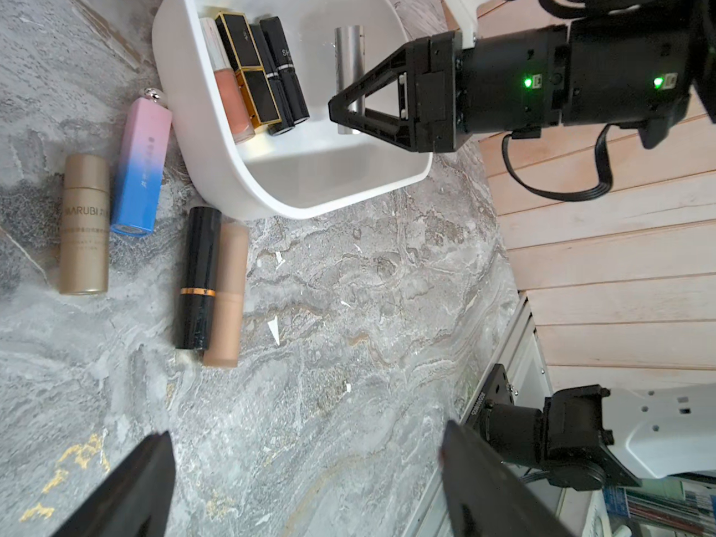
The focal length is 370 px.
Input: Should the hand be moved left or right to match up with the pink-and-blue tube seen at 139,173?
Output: left
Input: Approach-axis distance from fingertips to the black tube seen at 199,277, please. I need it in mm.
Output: roughly 117mm
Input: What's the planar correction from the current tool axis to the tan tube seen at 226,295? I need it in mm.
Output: left by 48mm, down by 44mm
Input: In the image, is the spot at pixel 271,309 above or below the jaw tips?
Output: above
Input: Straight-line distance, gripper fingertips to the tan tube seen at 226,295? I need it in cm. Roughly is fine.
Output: roughly 14cm
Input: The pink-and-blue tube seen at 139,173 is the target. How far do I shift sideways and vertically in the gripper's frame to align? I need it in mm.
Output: left by 88mm, up by 25mm
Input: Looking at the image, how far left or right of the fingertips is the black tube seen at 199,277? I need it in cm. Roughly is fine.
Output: left by 6cm
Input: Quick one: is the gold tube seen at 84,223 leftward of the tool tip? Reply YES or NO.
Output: YES
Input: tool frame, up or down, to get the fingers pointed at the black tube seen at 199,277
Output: down
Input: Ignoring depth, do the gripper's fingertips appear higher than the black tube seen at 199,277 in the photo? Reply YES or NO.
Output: NO
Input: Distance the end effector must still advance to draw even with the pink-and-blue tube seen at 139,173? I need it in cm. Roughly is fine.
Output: roughly 13cm
